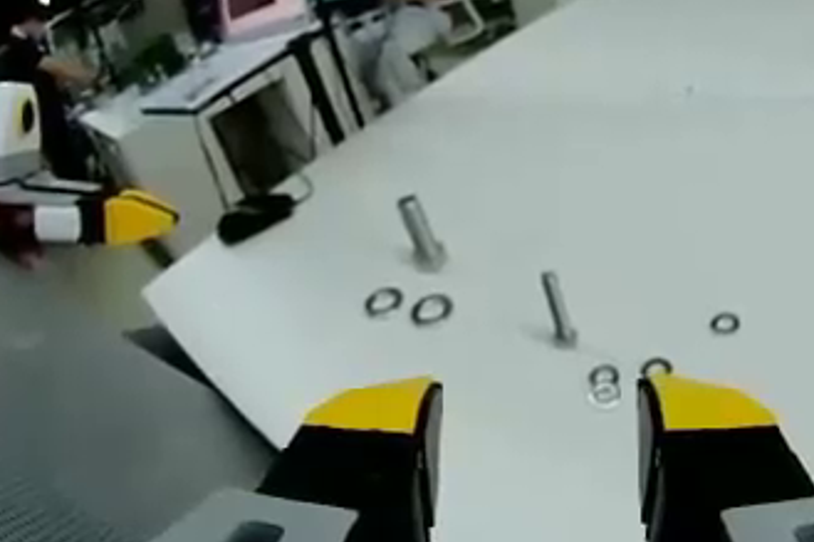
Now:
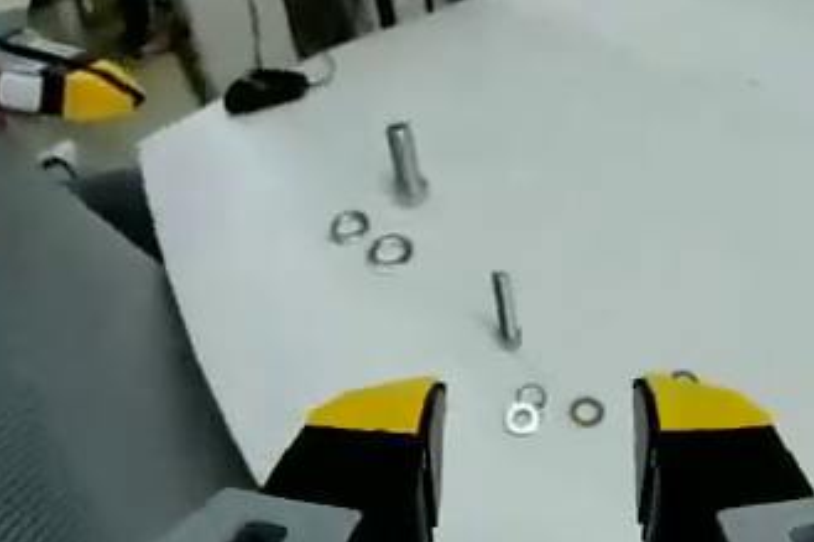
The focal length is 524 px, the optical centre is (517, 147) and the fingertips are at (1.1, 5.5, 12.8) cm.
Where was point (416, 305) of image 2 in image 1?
[470, 346]
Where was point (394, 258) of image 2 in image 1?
[437, 314]
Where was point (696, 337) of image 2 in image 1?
[732, 294]
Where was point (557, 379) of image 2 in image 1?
[624, 359]
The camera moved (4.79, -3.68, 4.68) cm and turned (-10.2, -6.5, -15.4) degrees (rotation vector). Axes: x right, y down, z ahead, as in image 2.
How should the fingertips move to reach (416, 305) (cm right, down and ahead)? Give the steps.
Same point in image 1: (470, 346)
Lens distortion: small
With the camera's turn undone = (470, 346) rotated by (10.2, 6.5, 15.4) degrees = (494, 234)
Parallax in x = 494 - 416 = 78 px
Pixels from centre = 494 - 517 = -23 px
Depth = (focal length * move right - pixels from centre * move ahead) / parallax = (524 * 4.79 - (-23) * 4.68) / 78 = (2509.96 - (-107.64)) / 78 = 2617.6 / 78 = 33.6 cm
Right of the camera ~ -6.8 cm
Down from the camera ~ 10.7 cm
From the fingertips = (right, down, depth) - fingertips = (-6.8, 10.7, 33.6) - (1.1, 5.5, 12.8) = (-7.9, 5.2, 20.8) cm
Between the fingers? no
